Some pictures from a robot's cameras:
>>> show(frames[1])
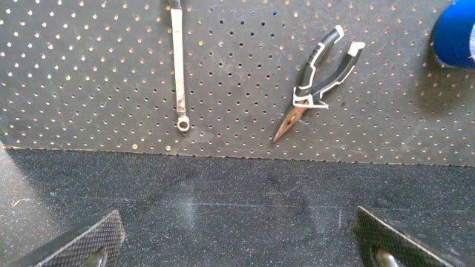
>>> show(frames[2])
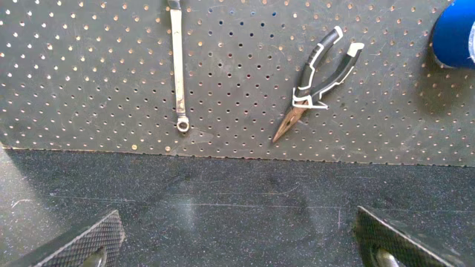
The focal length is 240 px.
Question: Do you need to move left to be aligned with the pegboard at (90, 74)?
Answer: yes

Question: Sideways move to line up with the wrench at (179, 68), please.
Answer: left 3.3 inches

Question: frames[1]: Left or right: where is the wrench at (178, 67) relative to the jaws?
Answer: left

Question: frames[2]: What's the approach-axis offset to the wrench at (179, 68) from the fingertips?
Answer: 9.5 inches

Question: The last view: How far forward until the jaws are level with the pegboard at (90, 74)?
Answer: 9.7 inches

